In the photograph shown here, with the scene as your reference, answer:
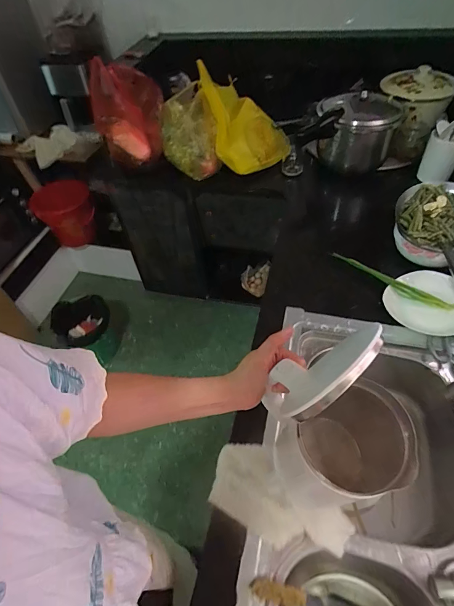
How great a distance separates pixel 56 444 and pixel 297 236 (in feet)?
4.403

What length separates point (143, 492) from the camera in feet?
4.314

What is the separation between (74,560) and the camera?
0.250 metres

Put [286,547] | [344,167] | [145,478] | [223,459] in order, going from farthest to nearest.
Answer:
1. [145,478]
2. [344,167]
3. [223,459]
4. [286,547]

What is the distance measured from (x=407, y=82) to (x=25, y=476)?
1.555 metres

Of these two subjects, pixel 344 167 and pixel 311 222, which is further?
pixel 311 222

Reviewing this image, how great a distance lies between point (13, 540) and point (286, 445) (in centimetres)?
49.2

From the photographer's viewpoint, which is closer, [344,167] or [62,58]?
[344,167]

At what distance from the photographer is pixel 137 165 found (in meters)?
1.278

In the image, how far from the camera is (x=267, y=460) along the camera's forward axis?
63.4cm

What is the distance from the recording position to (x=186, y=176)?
1.262m

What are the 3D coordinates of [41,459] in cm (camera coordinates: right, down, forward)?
(-13.6, 11.4, 25.6)

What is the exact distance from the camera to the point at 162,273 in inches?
73.37

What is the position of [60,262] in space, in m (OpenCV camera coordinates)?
(-0.907, -0.219, 1.911)

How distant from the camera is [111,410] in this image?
0.443 metres

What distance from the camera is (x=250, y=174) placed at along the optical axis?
125.4 centimetres

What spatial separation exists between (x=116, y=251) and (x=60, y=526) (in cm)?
172.1

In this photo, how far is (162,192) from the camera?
1.365 m

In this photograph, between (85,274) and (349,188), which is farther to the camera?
(85,274)

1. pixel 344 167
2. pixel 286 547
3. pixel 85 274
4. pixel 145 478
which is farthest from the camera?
pixel 85 274

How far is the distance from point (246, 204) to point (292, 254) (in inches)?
14.02

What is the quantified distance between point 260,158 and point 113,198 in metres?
0.724

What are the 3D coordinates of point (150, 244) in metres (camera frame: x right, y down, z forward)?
(-0.374, -0.287, 1.715)
